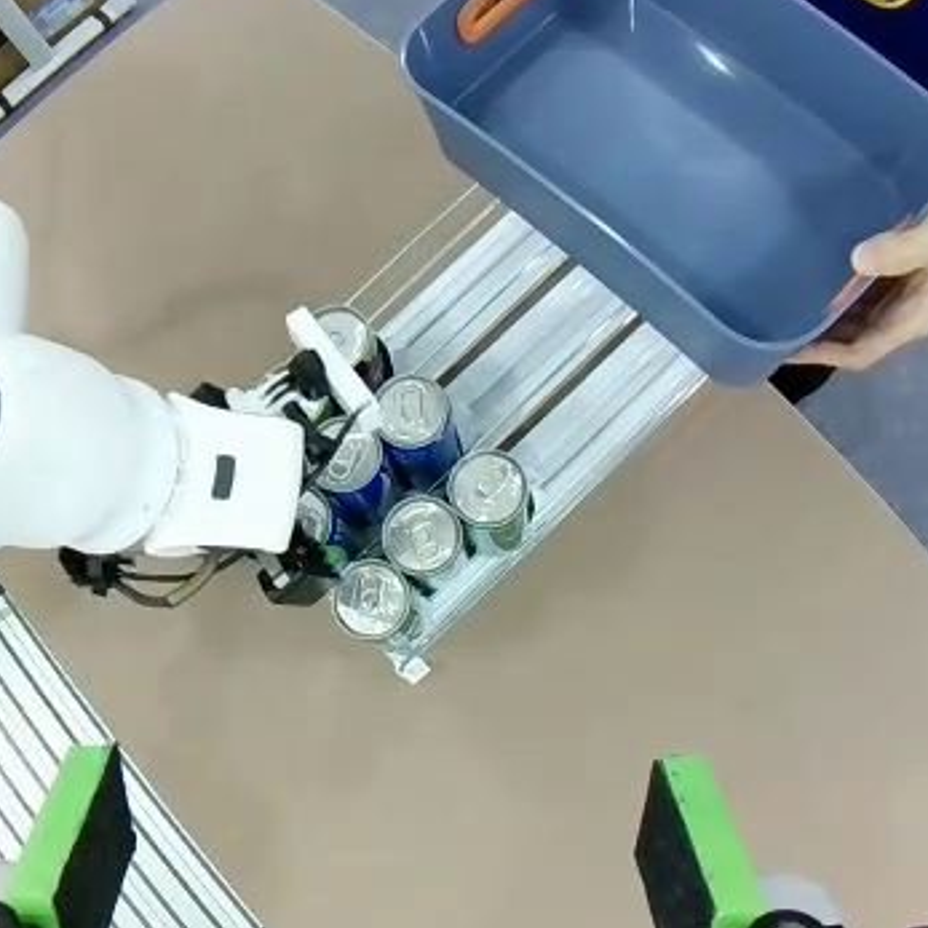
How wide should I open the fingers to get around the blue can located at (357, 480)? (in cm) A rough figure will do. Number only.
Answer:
5
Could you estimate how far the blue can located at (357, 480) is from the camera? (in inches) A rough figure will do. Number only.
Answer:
25
